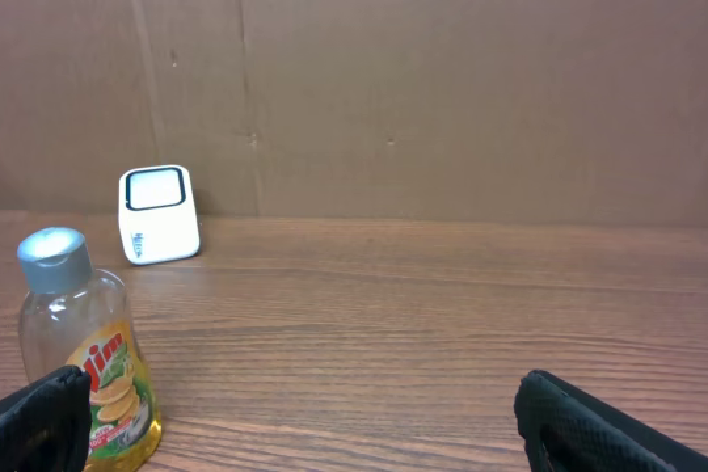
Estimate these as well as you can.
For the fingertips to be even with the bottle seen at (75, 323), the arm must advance eleven centimetres.
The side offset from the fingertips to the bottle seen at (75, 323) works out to thirteen centimetres left.
